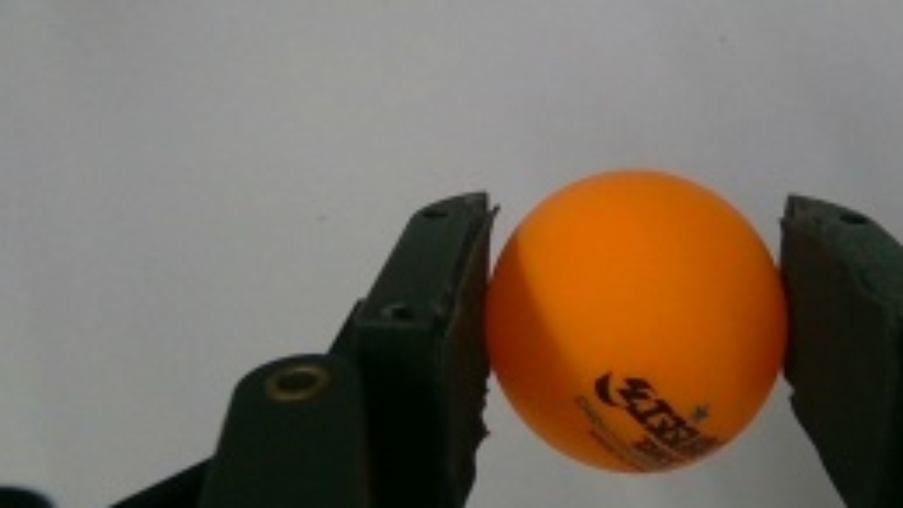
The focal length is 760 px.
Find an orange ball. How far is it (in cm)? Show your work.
Pixel: (635, 289)
Opposite edges: (637, 173), (637, 471)
Size in the image = 471 − 173 = 298 px
Actual size ≈ 3.4 cm
Distance = focal length × actual size ÷ size in the image = 760 × 3.4 ÷ 298 = 8.7 cm
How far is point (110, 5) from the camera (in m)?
0.249
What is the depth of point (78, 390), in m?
0.200
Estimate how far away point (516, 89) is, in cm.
22.0
